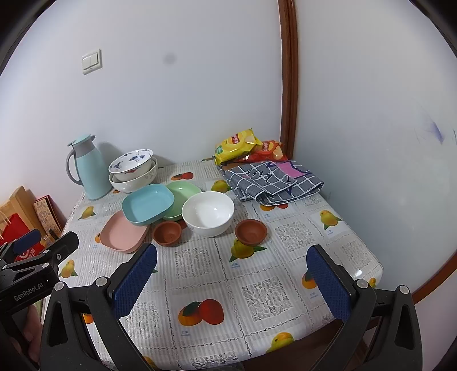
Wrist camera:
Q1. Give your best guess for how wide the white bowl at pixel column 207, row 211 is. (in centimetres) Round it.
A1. Somewhere near 12 cm.

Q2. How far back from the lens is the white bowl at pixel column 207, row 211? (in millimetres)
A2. 449 mm, roughly.

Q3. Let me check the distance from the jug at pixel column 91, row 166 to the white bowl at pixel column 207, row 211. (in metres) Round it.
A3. My estimate is 0.46 m.

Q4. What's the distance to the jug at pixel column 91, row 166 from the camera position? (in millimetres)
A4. I'd say 474 mm.

